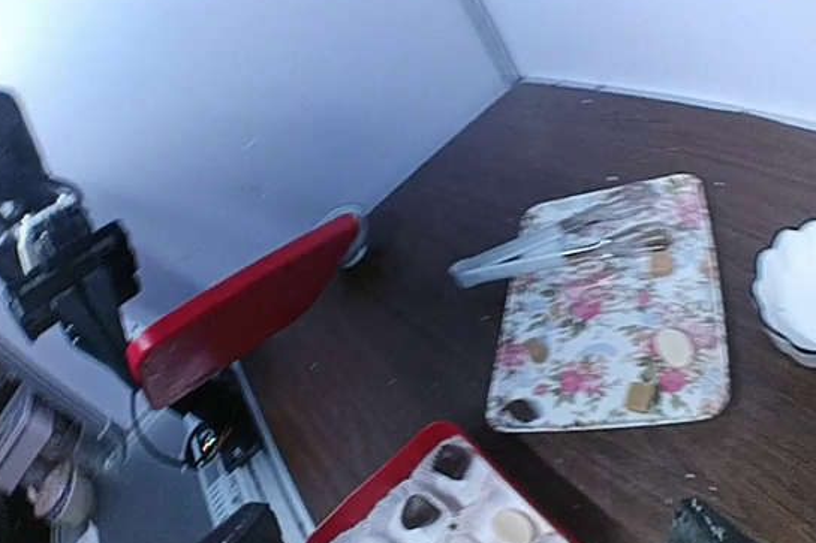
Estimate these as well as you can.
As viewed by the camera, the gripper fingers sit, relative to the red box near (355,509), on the right.
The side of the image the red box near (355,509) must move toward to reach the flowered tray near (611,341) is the right.
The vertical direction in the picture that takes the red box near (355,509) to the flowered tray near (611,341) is up.
